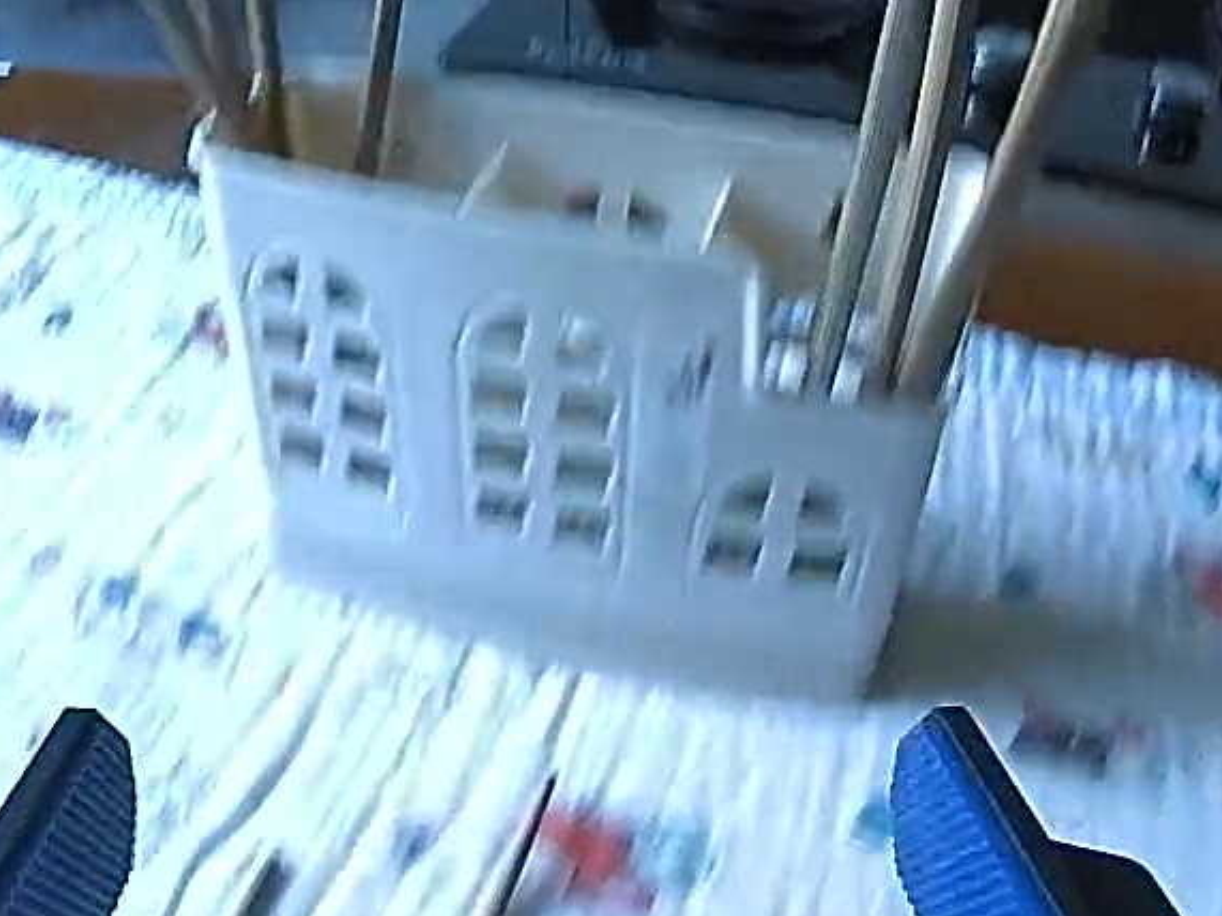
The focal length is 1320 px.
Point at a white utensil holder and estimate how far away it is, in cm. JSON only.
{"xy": [525, 360], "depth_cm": 31.8}
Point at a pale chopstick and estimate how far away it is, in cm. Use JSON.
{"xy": [501, 882], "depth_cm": 31.3}
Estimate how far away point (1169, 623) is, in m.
0.380
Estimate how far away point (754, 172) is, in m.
0.338
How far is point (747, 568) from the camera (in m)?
0.337
